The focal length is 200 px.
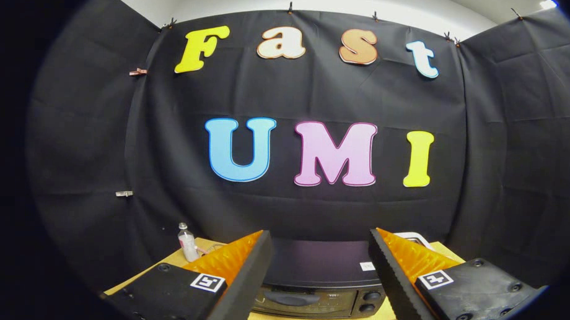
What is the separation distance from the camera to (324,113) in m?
0.84

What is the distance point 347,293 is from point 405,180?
70.5 centimetres

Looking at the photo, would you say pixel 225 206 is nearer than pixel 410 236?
No

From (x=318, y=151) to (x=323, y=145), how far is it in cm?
3.9

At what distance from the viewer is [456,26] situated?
77.9cm

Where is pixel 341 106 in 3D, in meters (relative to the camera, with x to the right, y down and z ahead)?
(0.239, -0.267, 0.830)

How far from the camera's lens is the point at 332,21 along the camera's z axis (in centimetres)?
82.4

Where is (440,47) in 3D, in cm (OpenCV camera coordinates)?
(93.2, -80.5, 78.4)

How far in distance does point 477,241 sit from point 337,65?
1340 mm

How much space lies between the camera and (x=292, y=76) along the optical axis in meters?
0.85

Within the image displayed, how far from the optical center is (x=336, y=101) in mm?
832

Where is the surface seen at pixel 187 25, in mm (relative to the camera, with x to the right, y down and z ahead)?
(-674, -937, 881)

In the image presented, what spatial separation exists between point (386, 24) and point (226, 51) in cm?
92.1

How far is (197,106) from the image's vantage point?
2.870ft

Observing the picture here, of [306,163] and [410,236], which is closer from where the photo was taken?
[410,236]

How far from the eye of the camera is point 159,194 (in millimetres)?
887

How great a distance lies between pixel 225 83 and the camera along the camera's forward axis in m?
0.86

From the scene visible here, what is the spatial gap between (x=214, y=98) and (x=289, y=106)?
14.22 inches

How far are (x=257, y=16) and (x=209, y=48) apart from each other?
34.3 centimetres

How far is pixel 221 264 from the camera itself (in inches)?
3.79
